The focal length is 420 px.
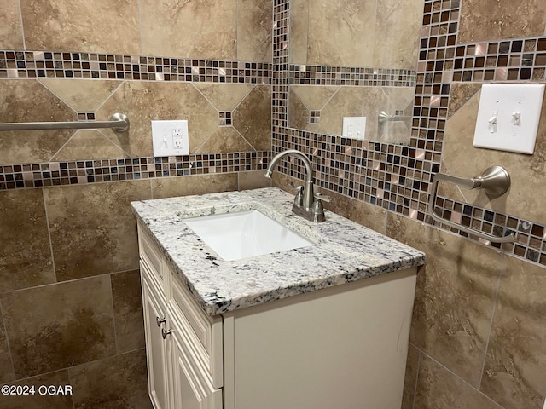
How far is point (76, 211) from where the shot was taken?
1.40 m

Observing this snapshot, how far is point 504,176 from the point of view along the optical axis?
810 mm

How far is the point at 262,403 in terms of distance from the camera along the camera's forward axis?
89 cm

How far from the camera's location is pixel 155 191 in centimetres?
150

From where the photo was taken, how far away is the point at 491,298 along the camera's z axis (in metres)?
0.86

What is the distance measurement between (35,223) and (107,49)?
61cm

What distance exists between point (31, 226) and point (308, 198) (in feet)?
2.94

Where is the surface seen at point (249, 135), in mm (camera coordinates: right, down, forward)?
(-90, -268, 1608)

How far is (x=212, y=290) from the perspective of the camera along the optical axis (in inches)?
31.8

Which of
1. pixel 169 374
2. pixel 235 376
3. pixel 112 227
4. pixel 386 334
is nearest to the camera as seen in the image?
pixel 235 376

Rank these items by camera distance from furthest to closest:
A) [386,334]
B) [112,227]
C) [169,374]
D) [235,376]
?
[112,227] → [169,374] → [386,334] → [235,376]

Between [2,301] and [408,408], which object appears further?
[2,301]

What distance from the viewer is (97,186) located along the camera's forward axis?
1.41 meters

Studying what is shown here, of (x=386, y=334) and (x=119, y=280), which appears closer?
(x=386, y=334)

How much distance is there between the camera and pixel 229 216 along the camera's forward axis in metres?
1.43

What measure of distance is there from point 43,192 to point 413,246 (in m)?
1.14

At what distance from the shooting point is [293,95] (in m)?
1.51

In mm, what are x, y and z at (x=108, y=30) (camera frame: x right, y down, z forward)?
(-519, -552, 1321)

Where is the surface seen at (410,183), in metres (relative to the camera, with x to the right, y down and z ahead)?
(0.34, -0.05, 1.04)

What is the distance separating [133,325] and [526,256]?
1.33m

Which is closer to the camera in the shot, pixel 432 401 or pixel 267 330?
pixel 267 330

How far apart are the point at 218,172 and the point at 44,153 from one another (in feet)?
1.91

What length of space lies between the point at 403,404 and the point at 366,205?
1.80ft
